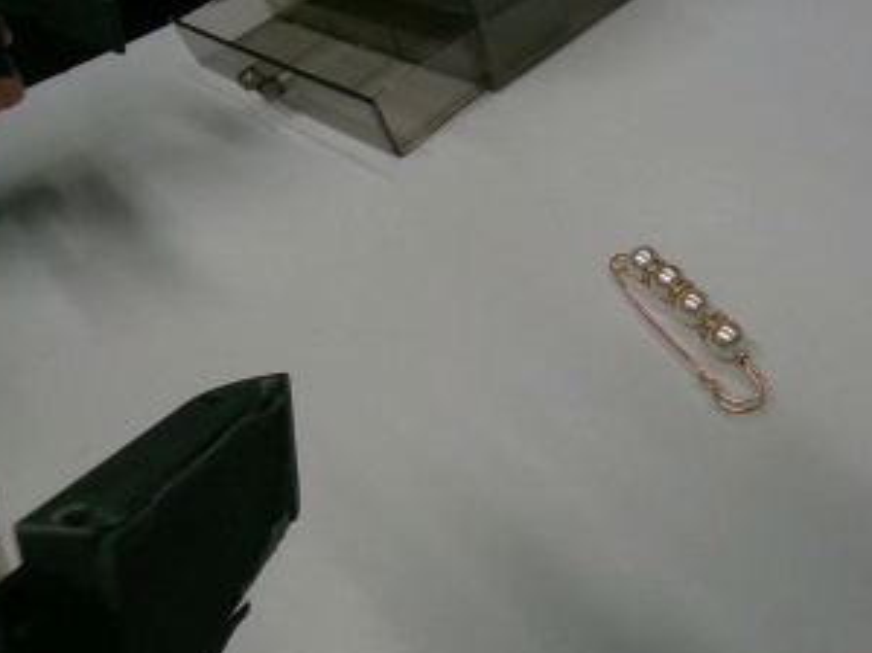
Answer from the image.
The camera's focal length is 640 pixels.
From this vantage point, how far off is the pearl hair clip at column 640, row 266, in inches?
8.5 inches from the camera.
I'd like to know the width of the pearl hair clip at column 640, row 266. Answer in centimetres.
I'd say 1.8 centimetres.
